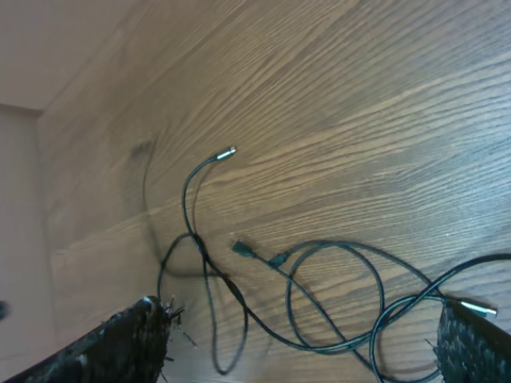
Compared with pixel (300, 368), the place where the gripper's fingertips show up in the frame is higher.
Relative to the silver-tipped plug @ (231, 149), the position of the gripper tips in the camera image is lower.
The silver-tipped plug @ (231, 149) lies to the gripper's left.
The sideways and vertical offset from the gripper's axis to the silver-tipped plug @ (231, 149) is 109 mm to the left and 77 mm down.
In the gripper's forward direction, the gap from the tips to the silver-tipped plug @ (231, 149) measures 388 mm.
